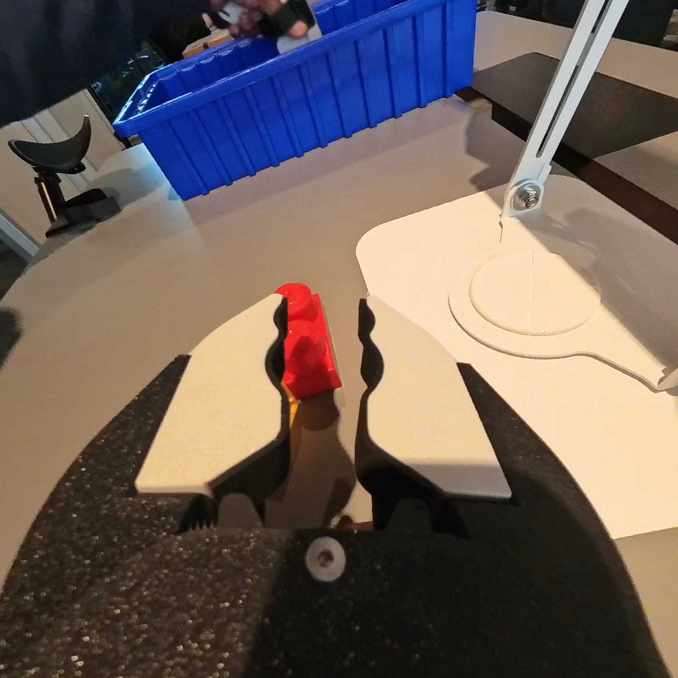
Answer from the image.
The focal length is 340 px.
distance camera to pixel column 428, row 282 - 22.6 cm.
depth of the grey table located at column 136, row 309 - 29.6 cm.
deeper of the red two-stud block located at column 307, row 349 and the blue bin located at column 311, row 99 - The blue bin.
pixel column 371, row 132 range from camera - 39.4 cm.
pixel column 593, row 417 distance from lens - 15.6 cm.
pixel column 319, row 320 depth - 20.6 cm.
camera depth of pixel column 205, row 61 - 48.7 cm.
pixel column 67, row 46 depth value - 29.7 cm.
